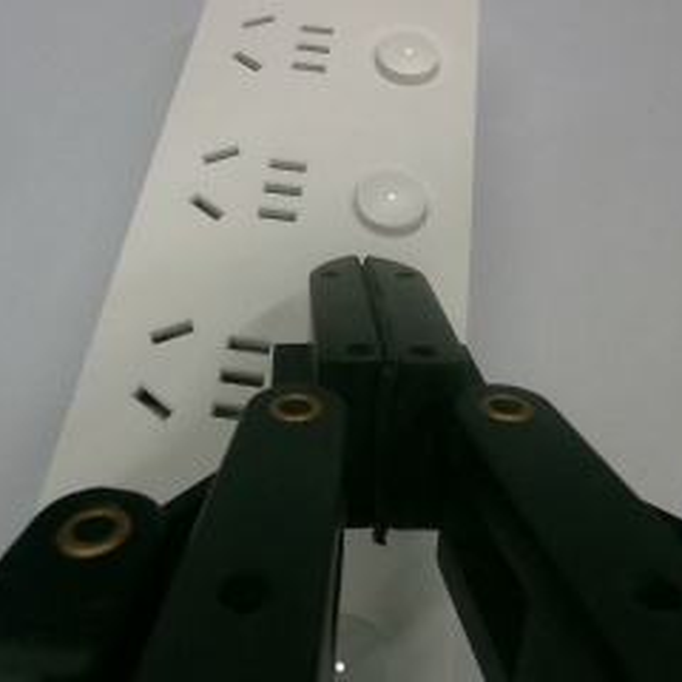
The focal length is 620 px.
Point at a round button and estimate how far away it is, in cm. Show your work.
Position in the image: (387, 203)
Edges: (356, 203), (427, 203)
Span in the image = 427 - 356 = 71 px
Real span ~ 1.5 cm
Depth = focal length * real span / span in the image = 620 * 1.5 / 71 = 13.1 cm
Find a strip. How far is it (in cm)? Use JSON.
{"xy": [342, 115], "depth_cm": 14.0}
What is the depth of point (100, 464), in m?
0.10
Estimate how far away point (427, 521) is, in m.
0.08
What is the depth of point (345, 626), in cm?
8.4
